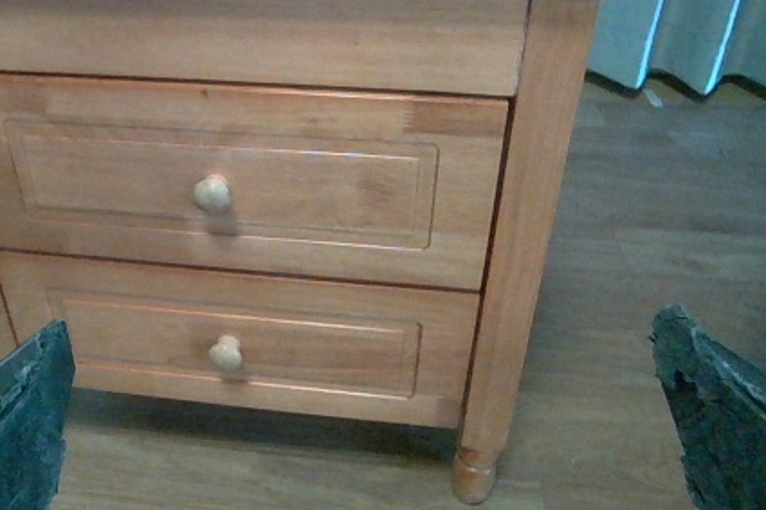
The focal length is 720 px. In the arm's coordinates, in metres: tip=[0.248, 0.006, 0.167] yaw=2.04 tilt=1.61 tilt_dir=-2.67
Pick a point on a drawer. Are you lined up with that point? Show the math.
Drawer: at (310, 179)
Spot straight below the gripper: below the picture
Error right in the picture ≈ -0.003 m
Error up in the picture ≈ 0.340 m
Picture right, in the arm's axes = (cos(yaw), sin(yaw)) = (cos(2.04), sin(2.04)) = (-0.452, 0.892)
Picture up, in the arm's axes = (-sin(yaw), cos(yaw)) = (-0.892, -0.452)
Move = error right · picture right + error up · picture up = -0.003 · (-0.452, 0.892) + 0.340 · (-0.892, -0.452) = (-0.302, -0.156) m
Target = tip + move = (0.248, 0.006) + (-0.302, -0.156) = (-0.054, -0.150) m
Distance to move = √((-0.302)² + (-0.156)²) = 0.340 m
Lined up (within 0.02 m)? 0.340 ≥ 0.02, so no
